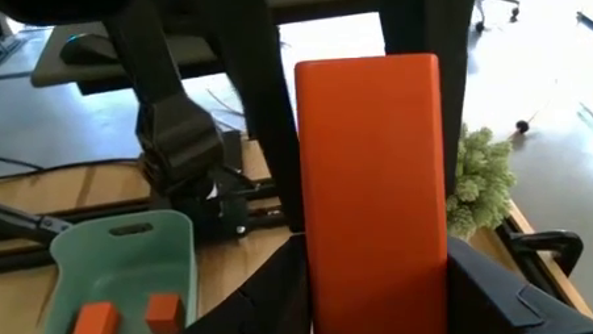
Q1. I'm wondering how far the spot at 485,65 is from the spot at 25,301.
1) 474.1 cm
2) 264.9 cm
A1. 2)

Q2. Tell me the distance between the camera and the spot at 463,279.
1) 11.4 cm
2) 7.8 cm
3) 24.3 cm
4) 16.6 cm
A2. 2)

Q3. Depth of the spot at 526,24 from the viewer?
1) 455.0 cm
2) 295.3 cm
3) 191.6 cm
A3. 2)

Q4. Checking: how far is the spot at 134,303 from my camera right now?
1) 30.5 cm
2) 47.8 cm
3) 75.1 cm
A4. 2)

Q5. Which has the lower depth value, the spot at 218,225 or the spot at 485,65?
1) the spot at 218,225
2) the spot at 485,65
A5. 1)

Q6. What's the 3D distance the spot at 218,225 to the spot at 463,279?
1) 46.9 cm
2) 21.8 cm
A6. 1)

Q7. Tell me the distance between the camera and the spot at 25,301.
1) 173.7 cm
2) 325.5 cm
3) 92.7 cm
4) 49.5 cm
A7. 4)

